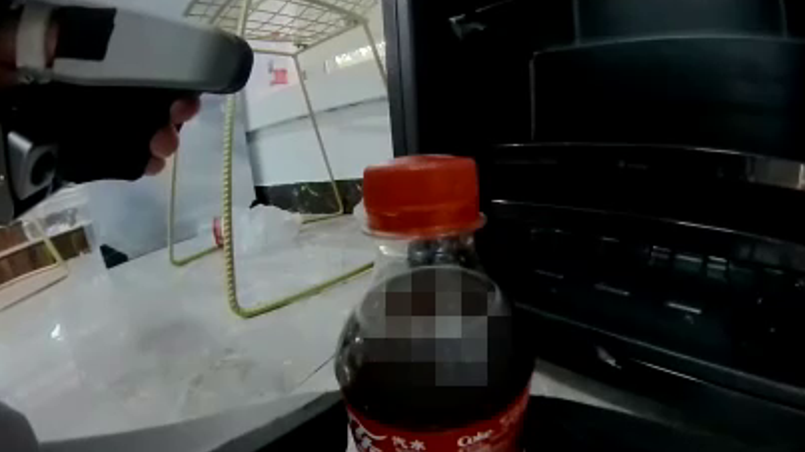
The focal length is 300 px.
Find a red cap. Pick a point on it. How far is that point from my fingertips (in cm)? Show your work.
Where the fingertips would meet: pixel (415, 392), depth ≈ 10.7 cm
Red cap: pixel (414, 197), depth ≈ 7.2 cm
Forward = object depth − fingertip depth = 7.2 − 10.7 = -3.5 cm
Right of the fingertips ≈ 0.2 cm
Down from the fingertips ≈ -6.6 cm
Distance = √(forward² + right² + down²) = √((-3.5)² + 0.2² + (-6.6)²) = 7.5 cm
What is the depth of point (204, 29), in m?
0.079
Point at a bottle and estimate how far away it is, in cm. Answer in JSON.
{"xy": [432, 357], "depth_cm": 7.2}
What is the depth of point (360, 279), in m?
0.398
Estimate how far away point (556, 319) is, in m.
0.175
